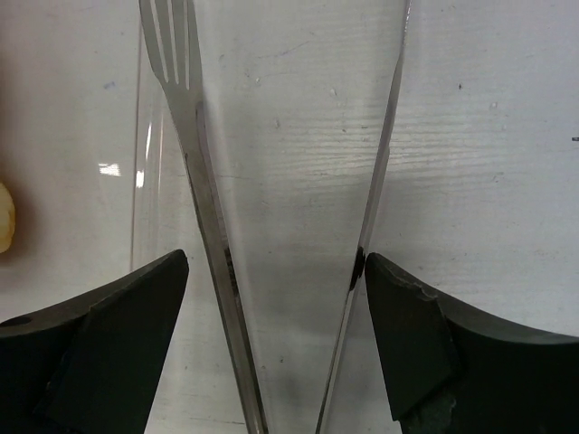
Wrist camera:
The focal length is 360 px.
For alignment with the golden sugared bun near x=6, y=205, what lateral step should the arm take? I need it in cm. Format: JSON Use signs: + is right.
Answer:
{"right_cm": -15.2}
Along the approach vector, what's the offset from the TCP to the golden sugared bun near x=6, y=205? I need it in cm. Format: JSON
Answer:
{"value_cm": 4.8}
